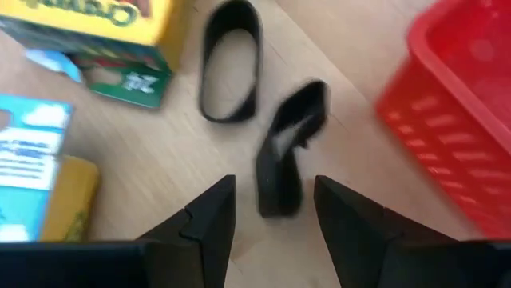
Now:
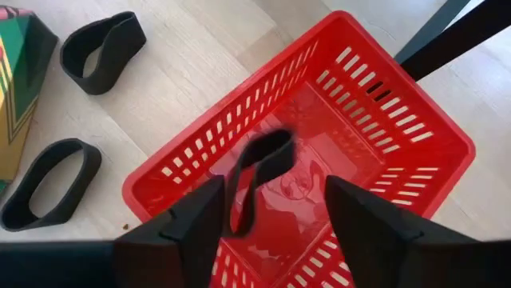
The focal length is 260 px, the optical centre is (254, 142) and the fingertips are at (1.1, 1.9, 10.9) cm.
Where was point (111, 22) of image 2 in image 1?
out of view
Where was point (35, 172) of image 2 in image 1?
[207, 50]
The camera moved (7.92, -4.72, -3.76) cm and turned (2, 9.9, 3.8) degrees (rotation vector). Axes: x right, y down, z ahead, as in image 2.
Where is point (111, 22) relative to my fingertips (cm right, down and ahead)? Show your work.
Match in image 1: out of view, so can't triangulate
Depth ≈ 16.7 cm
Right of the camera = (x − centre x) × depth ÷ focal length = (111 − 254) × 16.7 ÷ 260 = -9.2 cm
Down from the camera = (y − centre y) × depth ÷ focal length = (22 − 142) × 16.7 ÷ 260 = -7.7 cm
Offset = (right, down, depth) − fingertips = (-9.2, -7.7, 16.7) − (1.1, 1.9, 10.9) = (-10.3, -9.6, 5.8) cm
Between the fingers? no
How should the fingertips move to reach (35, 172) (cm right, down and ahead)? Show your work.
Match in image 1: (207, 50)
Lens distortion: small
With the camera's turn undone = (207, 50) rotated by (-2, -9.9, -3.8) degrees = (153, 61)
Parallax in x = 153 − 35 = 118 px
Pixels from centre = 153 − 254 = -101 px
Depth = (focal length × move right − pixels from centre × move ahead) ÷ parallax = (260 × 7.92 − (-101) × (-3.76)) ÷ 118 = (2059.2 − 379.76) ÷ 118 = 1679.44 ÷ 118 = 14.2 cm
Right of the camera ≈ -12.1 cm
Down from the camera ≈ 1.7 cm
Offset = (right, down, depth) − fingertips = (-12.1, 1.7, 14.2) − (1.1, 1.9, 10.9) = (-13.2, -0.2, 3.3) cm
Between the fingers? no
